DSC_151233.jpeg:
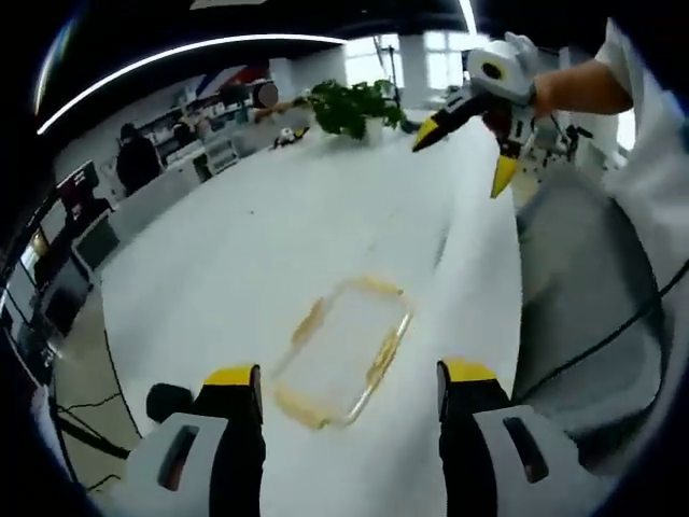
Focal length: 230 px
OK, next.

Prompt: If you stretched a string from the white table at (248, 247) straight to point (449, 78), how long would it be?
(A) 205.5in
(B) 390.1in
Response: (A) 205.5in

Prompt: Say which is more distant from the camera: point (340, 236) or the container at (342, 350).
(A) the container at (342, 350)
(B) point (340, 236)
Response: (B) point (340, 236)

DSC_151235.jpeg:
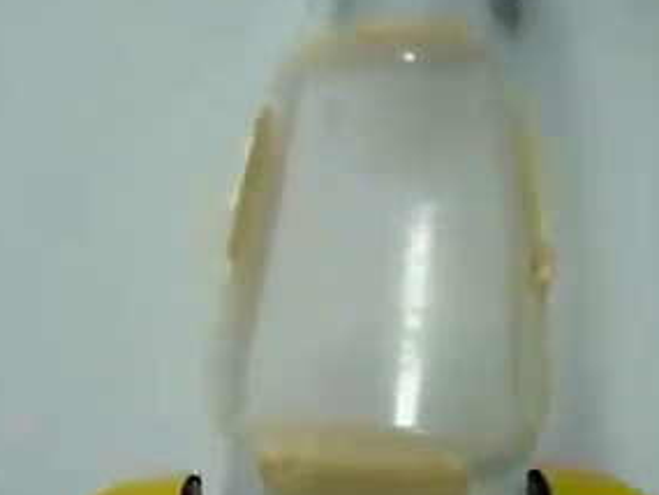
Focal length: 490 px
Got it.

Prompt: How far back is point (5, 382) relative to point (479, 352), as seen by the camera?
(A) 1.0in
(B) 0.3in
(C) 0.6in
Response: (A) 1.0in

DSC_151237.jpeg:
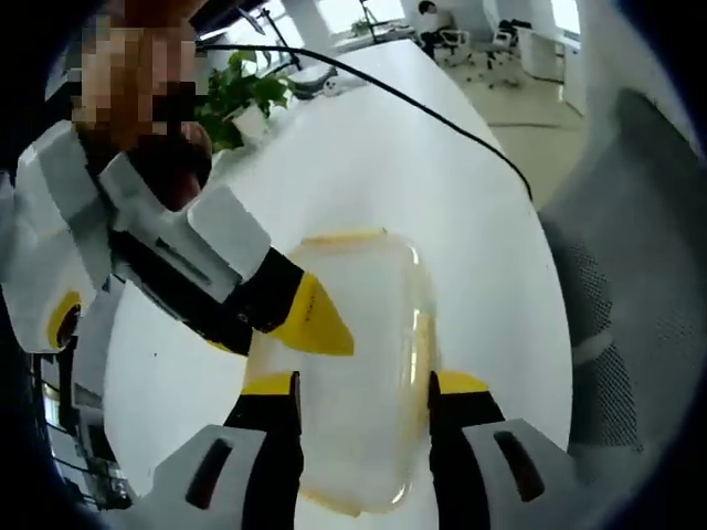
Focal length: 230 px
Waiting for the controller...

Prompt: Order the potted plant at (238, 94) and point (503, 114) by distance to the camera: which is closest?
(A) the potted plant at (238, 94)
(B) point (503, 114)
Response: (A) the potted plant at (238, 94)

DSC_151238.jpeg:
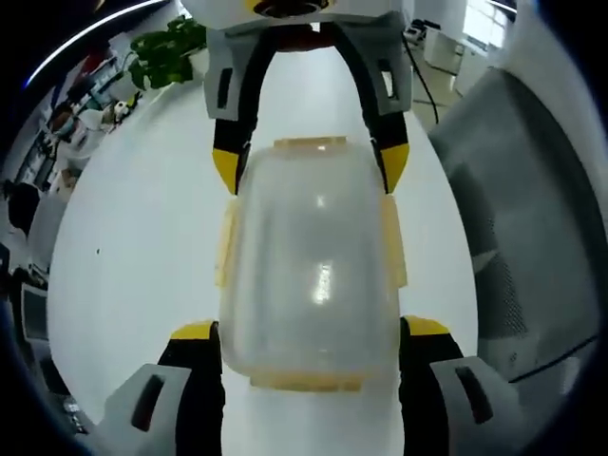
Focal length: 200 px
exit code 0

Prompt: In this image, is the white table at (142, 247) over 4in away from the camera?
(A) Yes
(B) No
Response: (A) Yes

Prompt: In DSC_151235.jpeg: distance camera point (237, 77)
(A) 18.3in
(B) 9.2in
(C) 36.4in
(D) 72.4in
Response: (B) 9.2in

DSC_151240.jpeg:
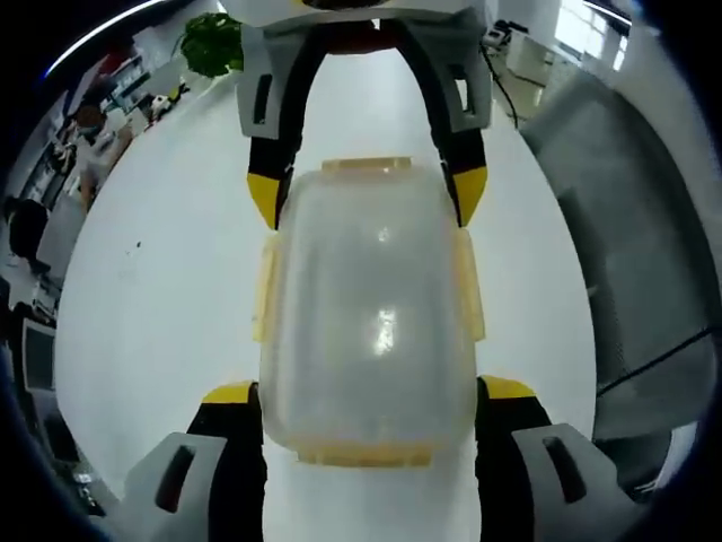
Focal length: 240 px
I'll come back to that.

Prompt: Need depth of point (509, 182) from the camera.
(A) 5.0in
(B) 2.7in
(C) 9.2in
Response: (C) 9.2in

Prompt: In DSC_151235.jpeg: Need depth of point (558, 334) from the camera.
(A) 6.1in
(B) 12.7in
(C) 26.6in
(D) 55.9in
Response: (A) 6.1in

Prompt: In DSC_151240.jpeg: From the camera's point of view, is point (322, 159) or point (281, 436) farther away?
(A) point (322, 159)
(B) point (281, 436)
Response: (A) point (322, 159)

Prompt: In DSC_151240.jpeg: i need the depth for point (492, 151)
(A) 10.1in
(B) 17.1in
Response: (A) 10.1in

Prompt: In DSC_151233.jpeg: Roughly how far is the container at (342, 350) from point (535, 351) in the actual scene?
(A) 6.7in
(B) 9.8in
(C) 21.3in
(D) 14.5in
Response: (B) 9.8in

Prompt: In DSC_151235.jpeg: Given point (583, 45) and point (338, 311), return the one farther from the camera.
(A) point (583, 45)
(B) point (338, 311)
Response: (A) point (583, 45)

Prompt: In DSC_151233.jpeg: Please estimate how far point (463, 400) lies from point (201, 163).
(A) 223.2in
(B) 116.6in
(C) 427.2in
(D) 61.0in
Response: (B) 116.6in

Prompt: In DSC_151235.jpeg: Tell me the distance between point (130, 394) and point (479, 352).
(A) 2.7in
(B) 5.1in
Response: (B) 5.1in

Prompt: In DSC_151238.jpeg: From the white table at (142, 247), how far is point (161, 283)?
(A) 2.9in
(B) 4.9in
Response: (A) 2.9in

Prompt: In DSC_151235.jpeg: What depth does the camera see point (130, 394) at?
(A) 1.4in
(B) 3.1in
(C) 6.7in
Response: (C) 6.7in

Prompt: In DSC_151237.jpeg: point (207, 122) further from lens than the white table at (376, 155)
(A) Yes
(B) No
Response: (A) Yes

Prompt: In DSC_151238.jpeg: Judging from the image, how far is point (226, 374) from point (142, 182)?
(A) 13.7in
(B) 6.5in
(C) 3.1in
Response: (A) 13.7in

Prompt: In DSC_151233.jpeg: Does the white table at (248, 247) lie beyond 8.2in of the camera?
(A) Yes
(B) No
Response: (A) Yes

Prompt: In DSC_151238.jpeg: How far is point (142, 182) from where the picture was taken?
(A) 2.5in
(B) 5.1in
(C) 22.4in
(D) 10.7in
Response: (D) 10.7in

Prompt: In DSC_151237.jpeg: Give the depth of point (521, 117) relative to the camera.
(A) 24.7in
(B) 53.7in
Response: (B) 53.7in

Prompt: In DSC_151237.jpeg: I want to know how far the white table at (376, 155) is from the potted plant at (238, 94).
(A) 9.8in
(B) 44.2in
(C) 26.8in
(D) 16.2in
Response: (D) 16.2in

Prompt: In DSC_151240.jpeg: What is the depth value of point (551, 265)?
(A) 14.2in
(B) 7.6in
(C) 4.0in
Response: (B) 7.6in

